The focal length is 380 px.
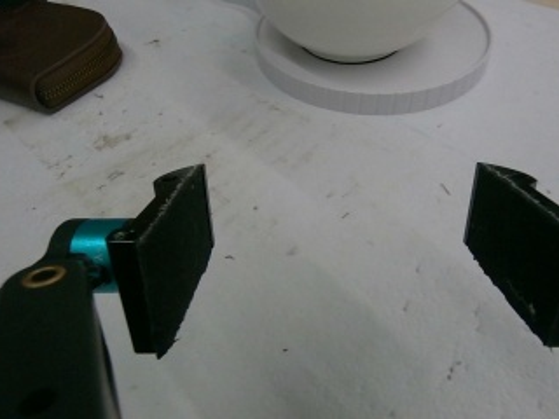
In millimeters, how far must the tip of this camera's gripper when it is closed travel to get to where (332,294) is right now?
56

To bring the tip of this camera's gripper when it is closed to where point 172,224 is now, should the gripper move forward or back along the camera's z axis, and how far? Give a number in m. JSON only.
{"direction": "back", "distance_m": 0.021}

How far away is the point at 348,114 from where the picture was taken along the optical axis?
23.1cm

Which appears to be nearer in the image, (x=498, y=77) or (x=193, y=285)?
(x=193, y=285)

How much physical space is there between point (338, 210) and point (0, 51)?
0.245m

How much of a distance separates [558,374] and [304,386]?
0.304ft

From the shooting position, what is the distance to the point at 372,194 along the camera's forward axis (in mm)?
190

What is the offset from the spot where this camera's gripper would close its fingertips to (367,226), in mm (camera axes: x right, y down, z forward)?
(25, 1, 67)

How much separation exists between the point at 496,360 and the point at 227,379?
10.1cm

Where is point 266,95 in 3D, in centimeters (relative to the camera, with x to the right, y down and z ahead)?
(-0.8, -7.5, 25.0)

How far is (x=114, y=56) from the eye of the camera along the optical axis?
27.7 cm

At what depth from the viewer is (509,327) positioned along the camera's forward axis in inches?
5.60

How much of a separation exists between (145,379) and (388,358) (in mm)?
91

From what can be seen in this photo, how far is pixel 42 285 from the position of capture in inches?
2.73

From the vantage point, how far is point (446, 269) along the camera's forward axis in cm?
16.0

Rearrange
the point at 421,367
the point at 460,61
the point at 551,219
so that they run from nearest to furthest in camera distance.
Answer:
the point at 551,219 → the point at 421,367 → the point at 460,61

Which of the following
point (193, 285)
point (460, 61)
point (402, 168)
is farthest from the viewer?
point (460, 61)

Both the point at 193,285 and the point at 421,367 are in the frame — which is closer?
the point at 193,285

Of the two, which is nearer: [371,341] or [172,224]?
[172,224]

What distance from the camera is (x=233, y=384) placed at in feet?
0.461

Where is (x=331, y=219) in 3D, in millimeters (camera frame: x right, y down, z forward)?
(25, 5, 183)

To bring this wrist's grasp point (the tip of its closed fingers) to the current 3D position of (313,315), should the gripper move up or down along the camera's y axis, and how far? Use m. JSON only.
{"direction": "down", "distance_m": 0.037}

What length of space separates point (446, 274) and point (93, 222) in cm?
13.6

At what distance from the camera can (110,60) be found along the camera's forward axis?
27.5 cm

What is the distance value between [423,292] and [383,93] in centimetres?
12.3

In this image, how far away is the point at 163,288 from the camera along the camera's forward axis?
0.280 ft

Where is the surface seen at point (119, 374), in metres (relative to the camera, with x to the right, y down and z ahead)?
(-0.060, 0.062, 0.148)
